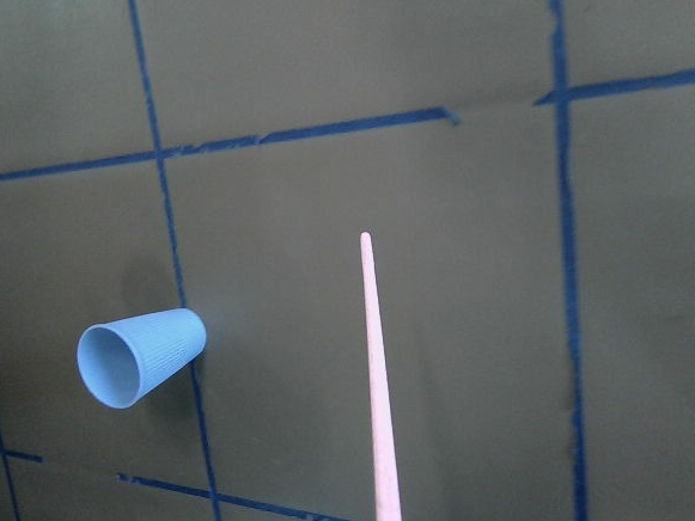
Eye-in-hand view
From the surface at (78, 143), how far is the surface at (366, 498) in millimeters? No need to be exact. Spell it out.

four hundred ninety-nine millimetres

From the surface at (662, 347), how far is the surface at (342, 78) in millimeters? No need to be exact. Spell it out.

three hundred thirty-one millimetres

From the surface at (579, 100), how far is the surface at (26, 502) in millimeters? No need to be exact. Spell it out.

eight hundred ninety-seven millimetres

